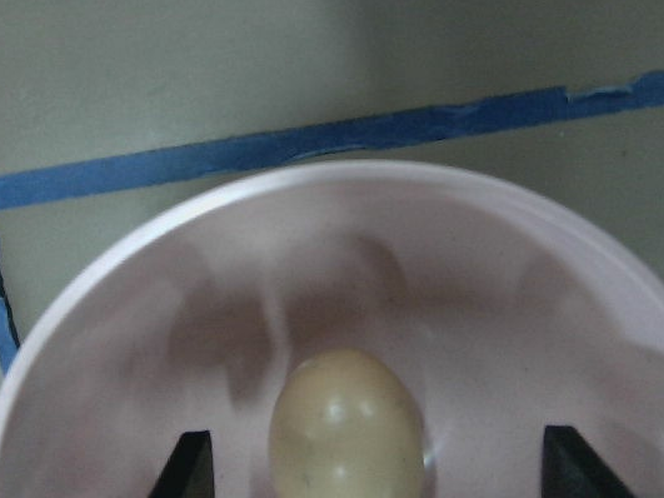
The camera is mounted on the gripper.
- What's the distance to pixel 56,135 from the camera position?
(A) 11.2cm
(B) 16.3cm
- B
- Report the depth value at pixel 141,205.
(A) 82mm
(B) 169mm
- B
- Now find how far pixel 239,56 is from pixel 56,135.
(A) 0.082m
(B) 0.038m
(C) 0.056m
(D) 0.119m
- C
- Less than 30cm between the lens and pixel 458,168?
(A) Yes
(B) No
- A
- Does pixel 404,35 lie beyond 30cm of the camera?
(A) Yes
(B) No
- B
